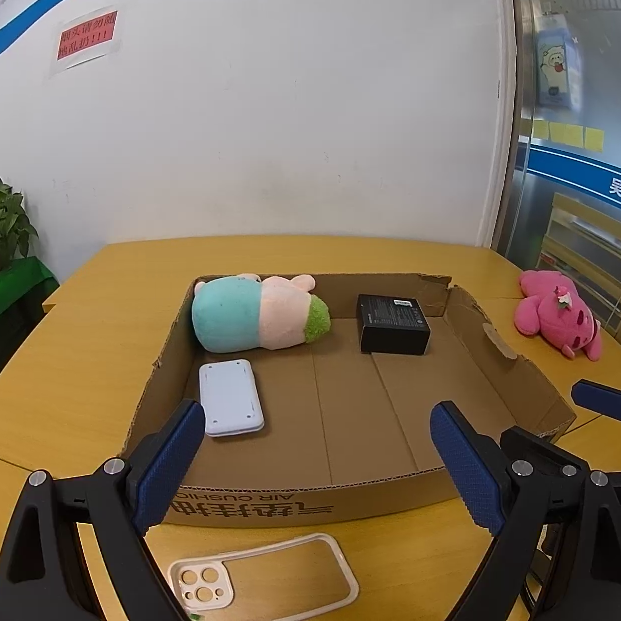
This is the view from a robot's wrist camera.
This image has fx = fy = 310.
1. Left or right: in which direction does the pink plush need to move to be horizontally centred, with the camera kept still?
left
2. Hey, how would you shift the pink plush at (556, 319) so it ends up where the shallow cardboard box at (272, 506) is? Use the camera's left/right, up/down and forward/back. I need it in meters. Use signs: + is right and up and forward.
(-0.505, -0.136, -0.273)
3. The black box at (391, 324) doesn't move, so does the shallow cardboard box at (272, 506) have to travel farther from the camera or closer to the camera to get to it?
farther
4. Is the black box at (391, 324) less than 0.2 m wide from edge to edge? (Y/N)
Y
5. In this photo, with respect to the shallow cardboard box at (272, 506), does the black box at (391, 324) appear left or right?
right
